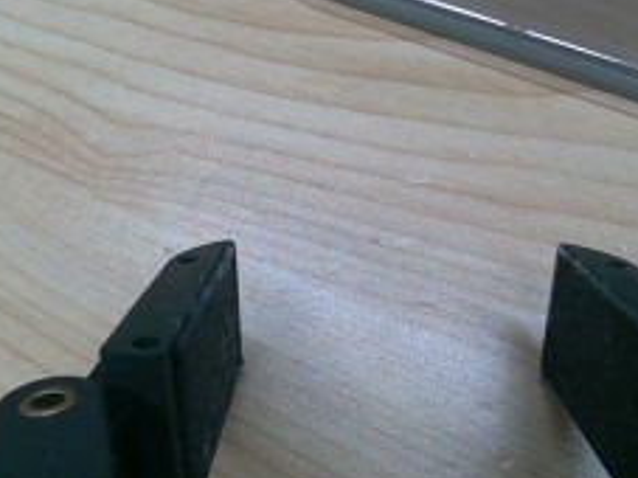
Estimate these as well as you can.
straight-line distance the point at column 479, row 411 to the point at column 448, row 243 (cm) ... 3
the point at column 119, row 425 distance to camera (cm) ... 6
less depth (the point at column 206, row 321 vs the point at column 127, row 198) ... point at column 206, row 321
